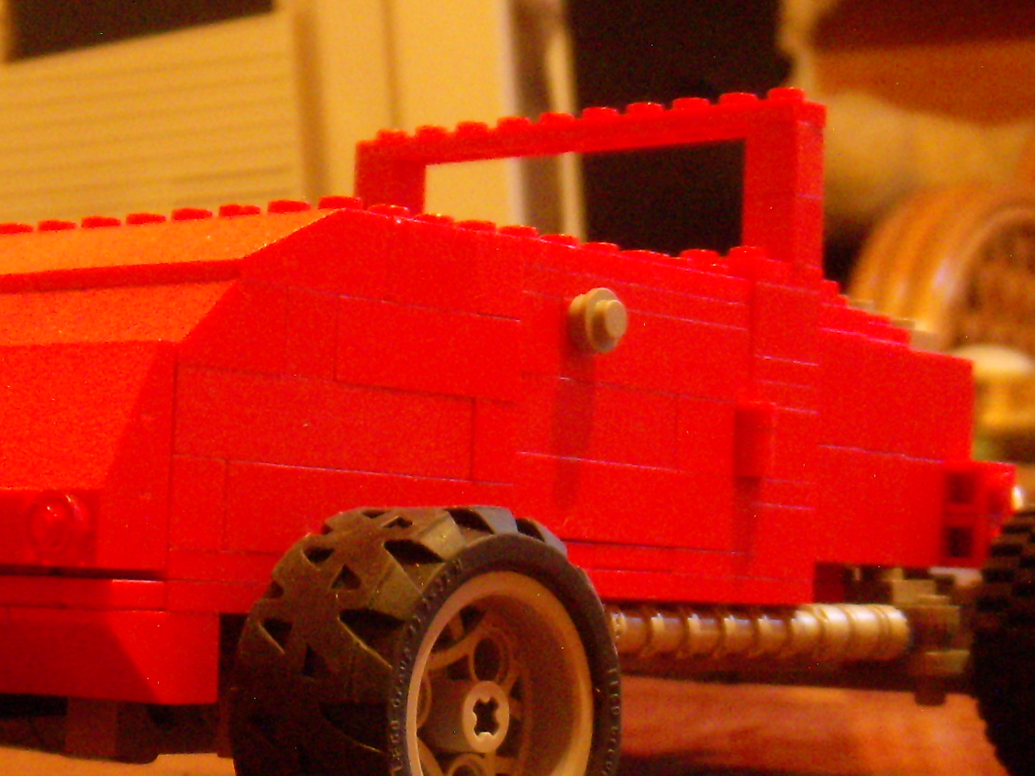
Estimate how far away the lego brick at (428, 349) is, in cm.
33.2
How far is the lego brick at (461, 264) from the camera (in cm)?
33.6
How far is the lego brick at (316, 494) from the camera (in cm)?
32.5
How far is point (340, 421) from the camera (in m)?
0.316
